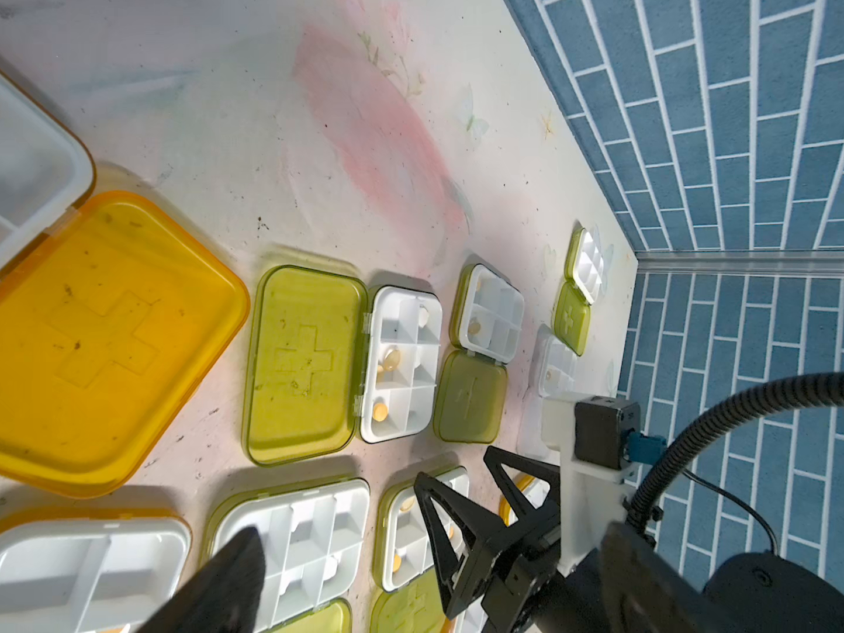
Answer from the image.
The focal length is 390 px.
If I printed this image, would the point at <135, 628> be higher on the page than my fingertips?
No.
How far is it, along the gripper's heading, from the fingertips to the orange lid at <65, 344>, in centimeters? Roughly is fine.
Around 6 cm forward.
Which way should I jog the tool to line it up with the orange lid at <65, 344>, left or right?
Hmm, left.
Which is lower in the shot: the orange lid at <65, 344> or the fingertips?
In the shot, the fingertips appear lower than the orange lid at <65, 344>.
